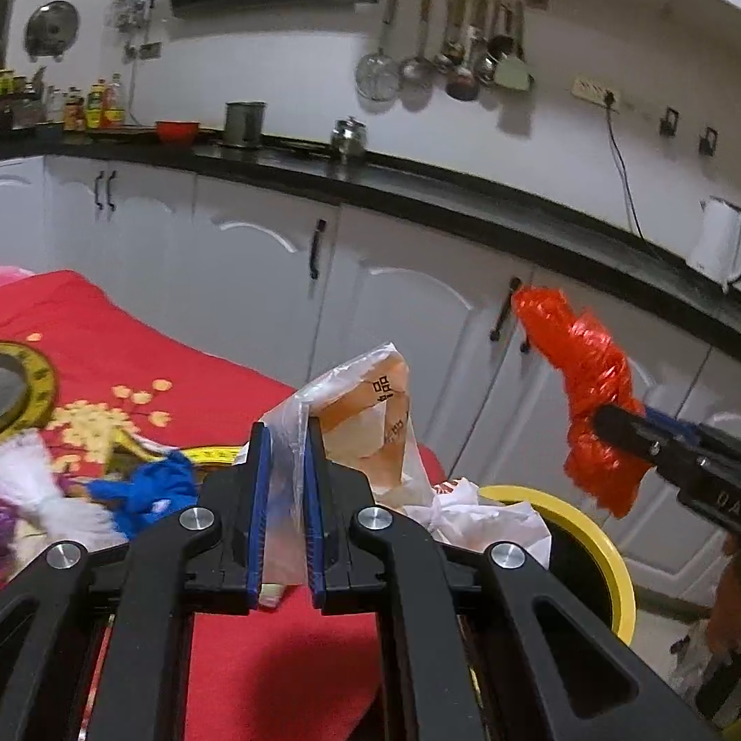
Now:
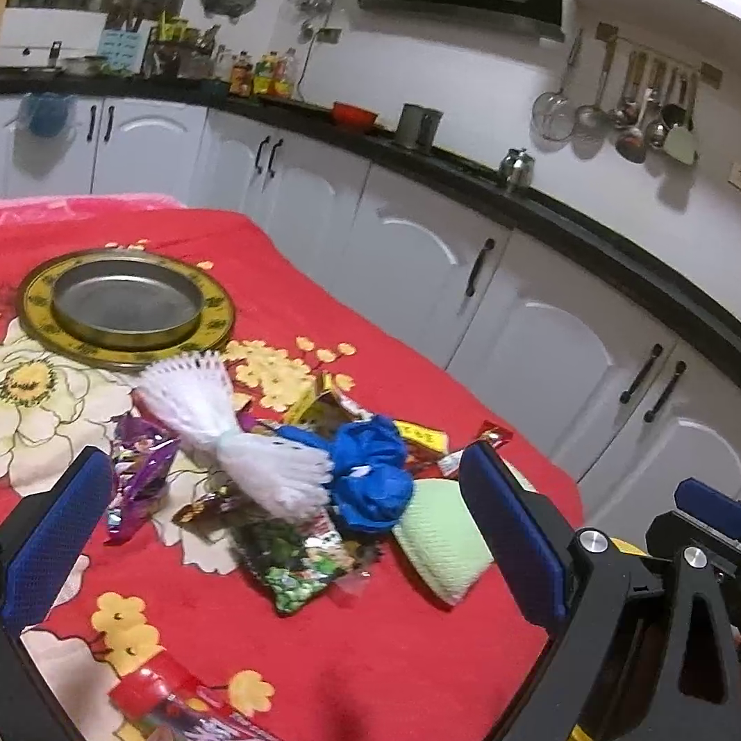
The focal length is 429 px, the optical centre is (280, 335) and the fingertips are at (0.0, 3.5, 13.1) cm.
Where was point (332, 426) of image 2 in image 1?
[131, 471]
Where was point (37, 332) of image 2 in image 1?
out of view
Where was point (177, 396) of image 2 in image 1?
[7, 477]
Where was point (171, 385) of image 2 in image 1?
[2, 468]
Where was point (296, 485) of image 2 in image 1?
[86, 536]
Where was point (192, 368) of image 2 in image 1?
[16, 449]
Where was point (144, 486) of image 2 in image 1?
out of view
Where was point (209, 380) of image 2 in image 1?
[31, 455]
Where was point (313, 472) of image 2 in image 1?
[96, 522]
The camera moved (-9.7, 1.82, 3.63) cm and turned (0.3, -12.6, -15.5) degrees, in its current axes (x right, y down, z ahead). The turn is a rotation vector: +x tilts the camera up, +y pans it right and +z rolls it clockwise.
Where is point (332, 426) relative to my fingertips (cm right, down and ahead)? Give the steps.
Same point in image 1: (131, 471)
Lens distortion: too large to triangulate
Estimated depth: about 27.3 cm
Right of the camera = (x - centre x) * depth / focal length = (332 - 280) * 27.3 / 429 = 3.3 cm
Down from the camera = (y - centre y) * depth / focal length = (426 - 335) * 27.3 / 429 = 5.8 cm
From the fingertips = (right, down, depth) - fingertips = (3.3, 5.8, 27.3) - (0.0, 3.5, 13.1) = (3.3, 2.3, 14.2) cm
Is that point where the fingertips would close? no
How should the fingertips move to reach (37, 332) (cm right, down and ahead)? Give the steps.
Same point in image 1: out of view, so can't triangulate
Estimated depth: about 28.6 cm
Right of the camera: about -18.3 cm
Down from the camera: about -0.2 cm
From the fingertips = (right, down, depth) - fingertips = (-18.3, -0.2, 28.6) - (0.0, 3.5, 13.1) = (-18.3, -3.7, 15.5) cm
Is that point where the fingertips would close? no
